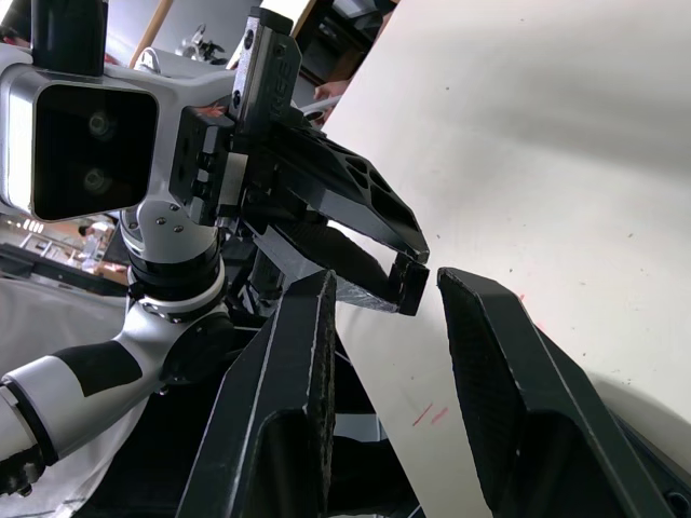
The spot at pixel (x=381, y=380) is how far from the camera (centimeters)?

32.7cm.

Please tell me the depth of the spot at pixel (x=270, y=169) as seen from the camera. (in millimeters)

146mm.

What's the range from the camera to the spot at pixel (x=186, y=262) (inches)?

11.5in.

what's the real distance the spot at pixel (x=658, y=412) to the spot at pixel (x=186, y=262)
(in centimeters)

28.0cm.

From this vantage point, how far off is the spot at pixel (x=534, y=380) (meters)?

0.061m.

